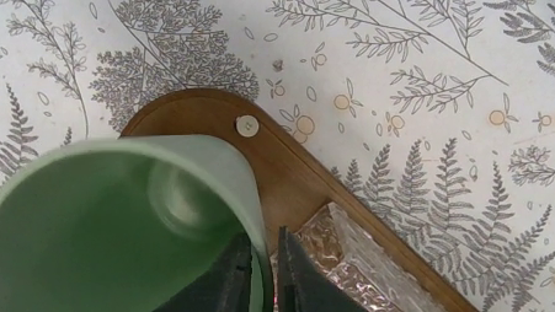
1.2 centimetres forward along the gripper axis — would that still leave it short of the green cup? Write 1 for yes and 0 for no. Answer: 1
Side offset from my fingertips to the green cup (centimetres)? A rough figure will do. Spell it out. Answer: Left by six centimetres
